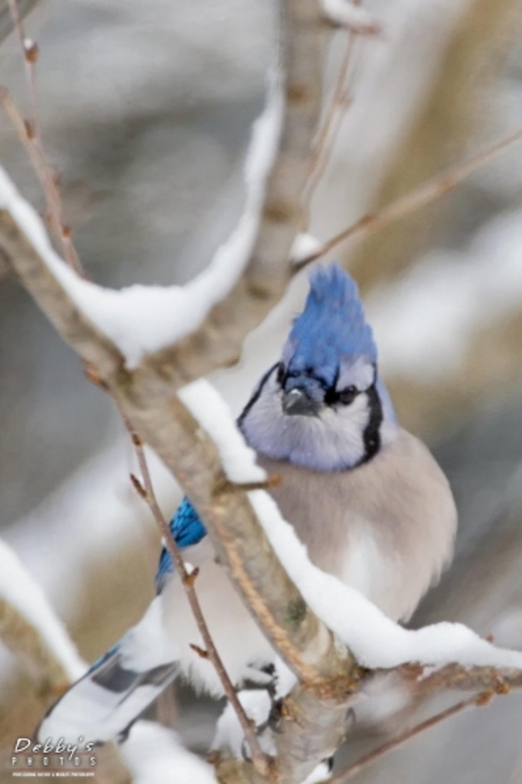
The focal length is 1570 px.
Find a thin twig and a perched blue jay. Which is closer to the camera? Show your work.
Thin twig: at (195, 599), depth ≈ 55.4 cm
Perched blue jay: at (320, 496), depth ≈ 68.9 cm
Comparison: 55.4 < 68.9
Answer: thin twig
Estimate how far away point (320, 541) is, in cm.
67.7
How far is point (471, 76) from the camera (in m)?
0.878
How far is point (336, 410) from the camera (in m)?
0.691
